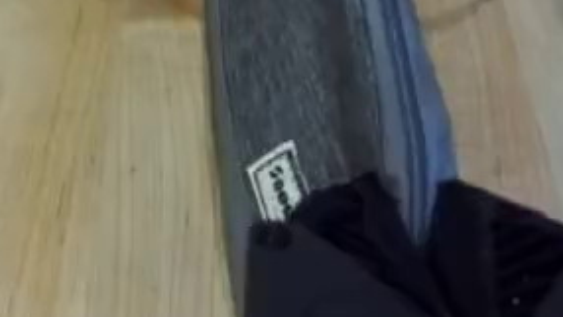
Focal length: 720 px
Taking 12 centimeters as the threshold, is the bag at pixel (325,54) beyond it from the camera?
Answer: Yes
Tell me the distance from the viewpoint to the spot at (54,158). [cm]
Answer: 28.2 centimeters
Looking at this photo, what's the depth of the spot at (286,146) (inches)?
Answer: 8.8 inches
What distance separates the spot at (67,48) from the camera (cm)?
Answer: 31.3 centimeters
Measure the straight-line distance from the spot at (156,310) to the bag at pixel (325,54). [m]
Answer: 0.110 meters
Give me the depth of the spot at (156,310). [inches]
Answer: 10.0 inches
